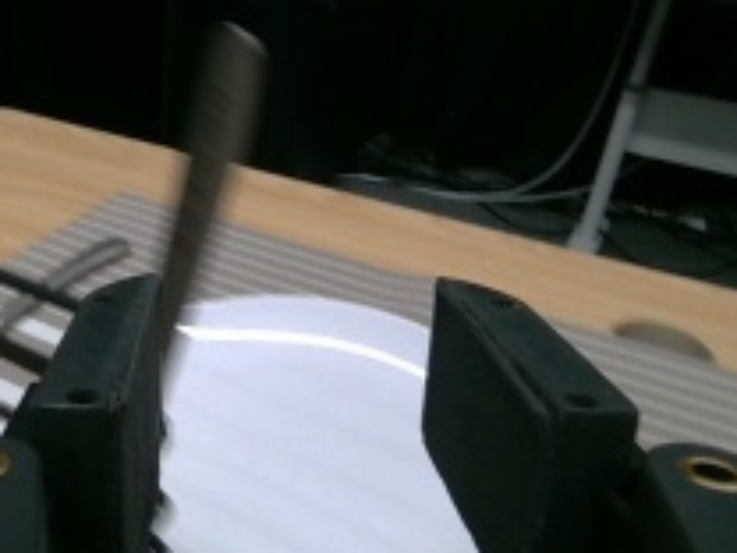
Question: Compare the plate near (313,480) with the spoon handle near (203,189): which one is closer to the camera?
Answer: Measured from the camera, the closer of the plate near (313,480) and the spoon handle near (203,189) is the spoon handle.

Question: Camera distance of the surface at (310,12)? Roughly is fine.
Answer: From the viewpoint of this photo, the surface at (310,12) is 1508 mm away.

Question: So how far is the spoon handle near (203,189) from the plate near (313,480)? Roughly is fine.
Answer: The Euclidean distance from the spoon handle near (203,189) to the plate near (313,480) measures 206 mm.

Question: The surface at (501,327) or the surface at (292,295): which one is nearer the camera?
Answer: When the surface at (501,327) and the surface at (292,295) are compared by distance to the camera, the closer is the surface at (501,327).

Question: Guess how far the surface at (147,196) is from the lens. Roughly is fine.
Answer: Looking through the camera, the surface at (147,196) is about 516 mm away.

